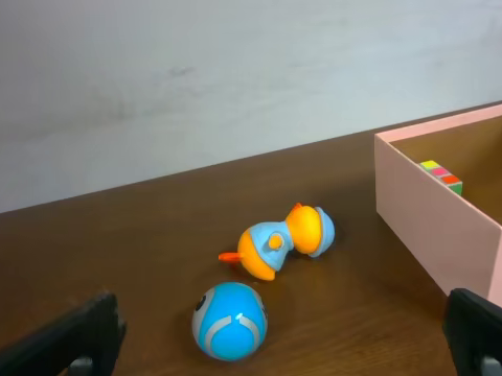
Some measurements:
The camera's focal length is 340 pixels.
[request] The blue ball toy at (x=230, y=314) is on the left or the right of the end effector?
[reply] It's left for the blue ball toy at (x=230, y=314).
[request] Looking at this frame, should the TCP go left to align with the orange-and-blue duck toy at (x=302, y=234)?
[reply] no
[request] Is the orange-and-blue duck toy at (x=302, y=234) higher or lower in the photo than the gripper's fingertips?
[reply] In the photo, the orange-and-blue duck toy at (x=302, y=234) appears higher than the gripper's fingertips.
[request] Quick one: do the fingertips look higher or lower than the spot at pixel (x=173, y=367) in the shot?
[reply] In the shot, the fingertips appear higher than the spot at pixel (x=173, y=367).
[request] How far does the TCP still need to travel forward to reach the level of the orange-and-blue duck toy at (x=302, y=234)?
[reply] Still 220mm.
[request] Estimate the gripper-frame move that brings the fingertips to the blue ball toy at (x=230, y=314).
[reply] It's 40mm left, 121mm down and 113mm forward in the gripper's frame.
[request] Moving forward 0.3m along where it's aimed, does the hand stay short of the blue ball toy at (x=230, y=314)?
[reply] no
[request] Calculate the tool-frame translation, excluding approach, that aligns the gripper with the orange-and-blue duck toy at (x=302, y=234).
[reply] Go 17mm right and 122mm down.
